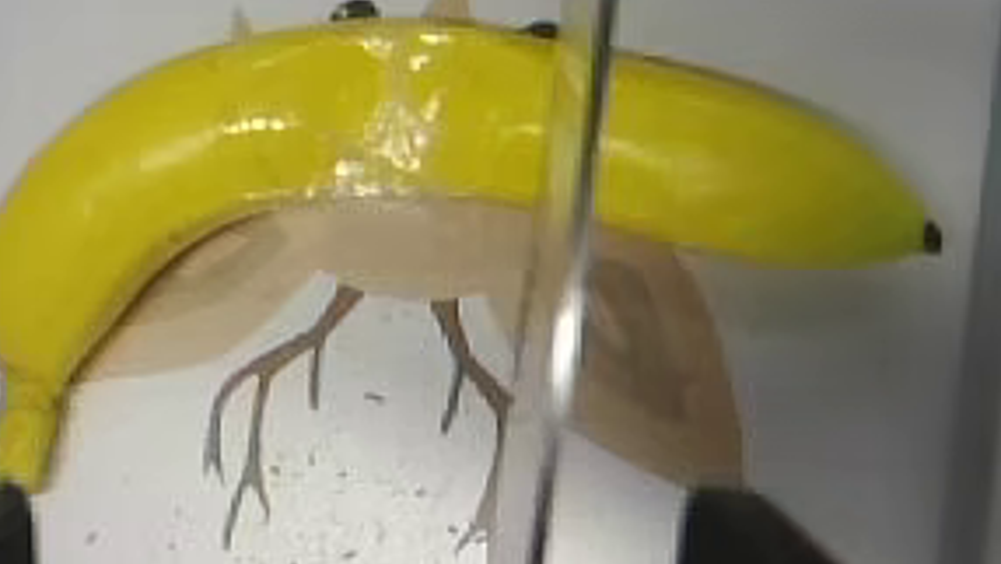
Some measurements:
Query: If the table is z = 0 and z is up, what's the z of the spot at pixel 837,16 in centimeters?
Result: 0.0
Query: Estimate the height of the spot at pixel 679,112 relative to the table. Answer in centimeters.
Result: 3.7
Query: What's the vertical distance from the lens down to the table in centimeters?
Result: 34.7
